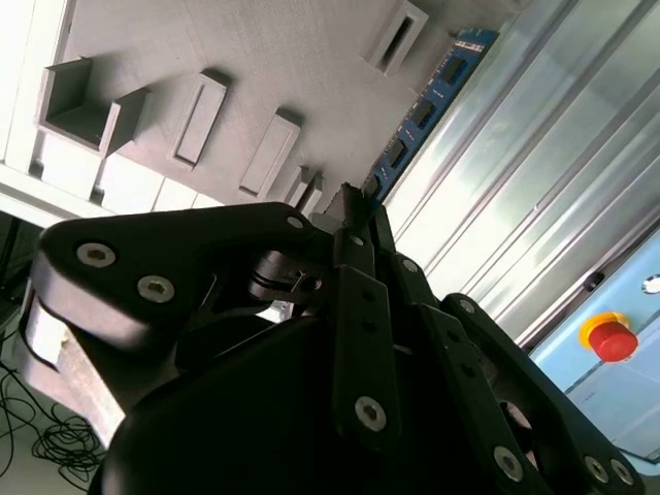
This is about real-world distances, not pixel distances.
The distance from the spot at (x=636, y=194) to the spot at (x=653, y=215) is 1.0 inches.
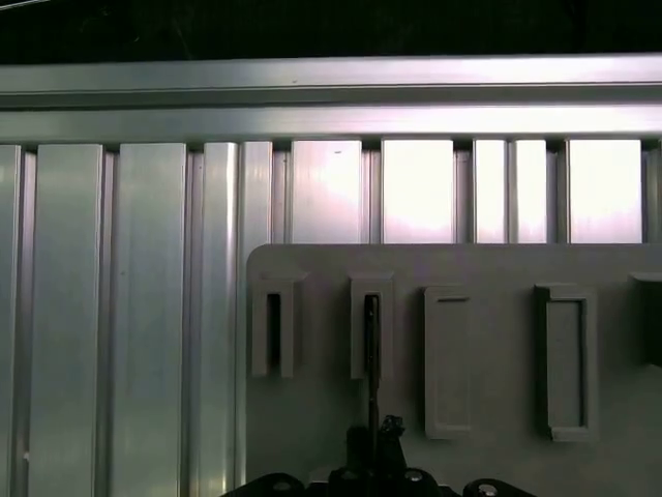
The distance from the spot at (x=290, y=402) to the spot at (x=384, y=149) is 4.4 inches.
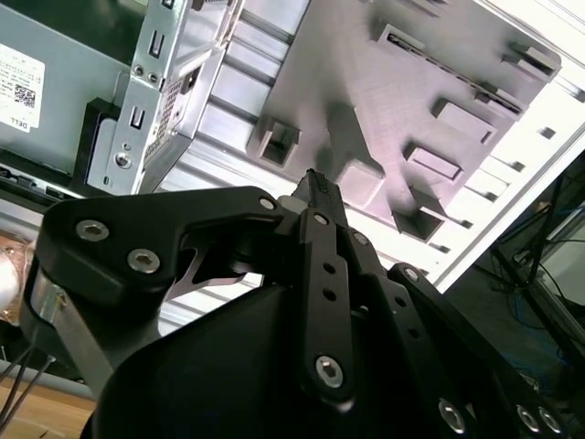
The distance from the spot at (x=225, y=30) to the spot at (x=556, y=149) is 13.1 inches.
